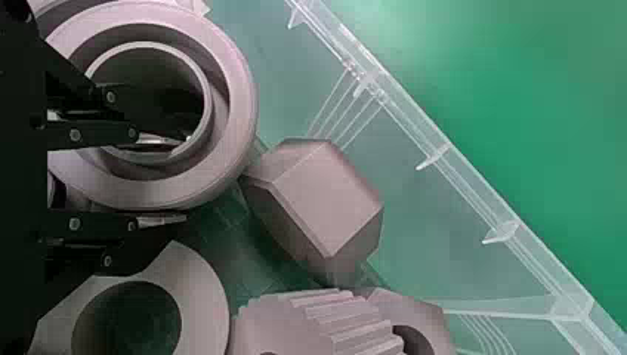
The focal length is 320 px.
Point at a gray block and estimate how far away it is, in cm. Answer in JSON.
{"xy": [317, 204], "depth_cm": 17.2}
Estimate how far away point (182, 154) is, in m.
0.142
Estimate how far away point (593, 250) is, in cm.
34.8
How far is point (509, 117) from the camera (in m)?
0.379
